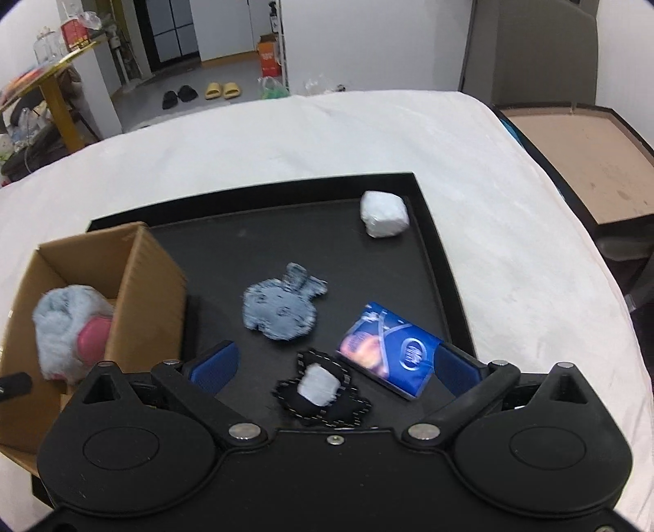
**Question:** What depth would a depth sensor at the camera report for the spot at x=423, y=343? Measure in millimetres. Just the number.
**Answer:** 221

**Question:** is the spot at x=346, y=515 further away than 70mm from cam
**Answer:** No.

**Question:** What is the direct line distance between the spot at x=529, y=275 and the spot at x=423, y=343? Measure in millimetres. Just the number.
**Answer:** 154

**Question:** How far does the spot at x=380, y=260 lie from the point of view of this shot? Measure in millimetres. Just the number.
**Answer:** 289

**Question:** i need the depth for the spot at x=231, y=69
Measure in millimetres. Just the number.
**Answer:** 1899

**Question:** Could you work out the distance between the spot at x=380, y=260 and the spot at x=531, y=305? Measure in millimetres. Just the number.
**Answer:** 158

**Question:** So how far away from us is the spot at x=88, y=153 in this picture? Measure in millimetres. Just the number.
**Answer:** 498

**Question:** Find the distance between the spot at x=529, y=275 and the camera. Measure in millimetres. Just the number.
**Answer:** 273

